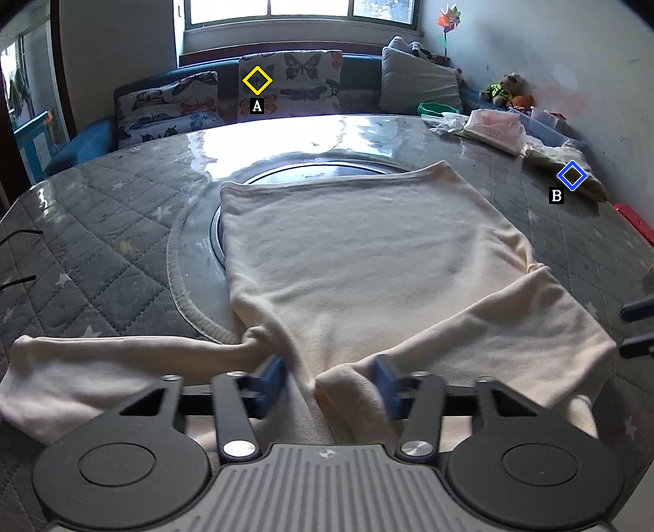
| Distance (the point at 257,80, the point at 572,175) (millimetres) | 1626 |
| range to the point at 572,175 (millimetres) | 402 |
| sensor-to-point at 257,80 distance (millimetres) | 1391 |
